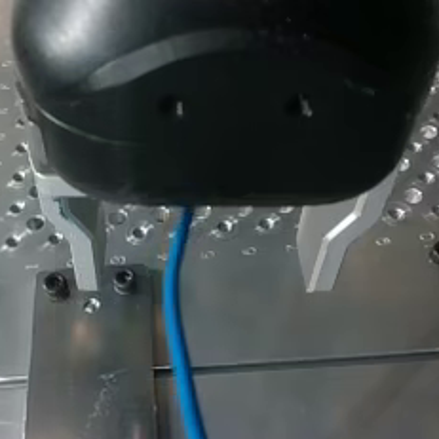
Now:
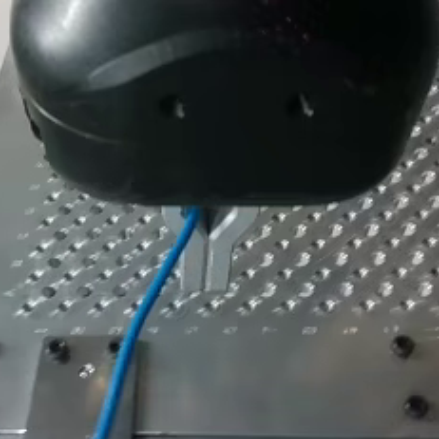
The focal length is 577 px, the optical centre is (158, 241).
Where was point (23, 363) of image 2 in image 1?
[16, 304]
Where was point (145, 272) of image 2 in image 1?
hidden
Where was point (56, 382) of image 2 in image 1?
[57, 321]
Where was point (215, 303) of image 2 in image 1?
[229, 223]
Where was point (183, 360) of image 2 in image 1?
[201, 286]
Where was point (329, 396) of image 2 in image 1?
[370, 312]
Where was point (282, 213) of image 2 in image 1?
hidden
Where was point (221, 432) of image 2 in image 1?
[255, 360]
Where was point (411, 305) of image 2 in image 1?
out of view
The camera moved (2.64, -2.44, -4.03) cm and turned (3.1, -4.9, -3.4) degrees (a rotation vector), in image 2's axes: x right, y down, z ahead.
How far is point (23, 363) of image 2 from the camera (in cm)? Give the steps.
Same point in image 1: (16, 304)
Lens distortion: small
With the camera's turn undone = (16, 304) rotated by (-3.1, 4.9, 3.4) degrees = (62, 327)
Disparity in x = 62 − 23 = 39 px
Pixels from centre = 62 − 158 = -96 px
Depth = (focal length × move right − pixels from centre × move ahead) ÷ disparity = (577 × 2.64 − (-96) × (-4.03)) ÷ 39 = (1523.28 − 386.88) ÷ 39 = 1136.4 ÷ 39 = 29.1 cm
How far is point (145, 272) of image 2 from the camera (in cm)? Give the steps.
Same point in image 1: hidden, so can't triangulate
Depth by eye ≈ 32.7 cm
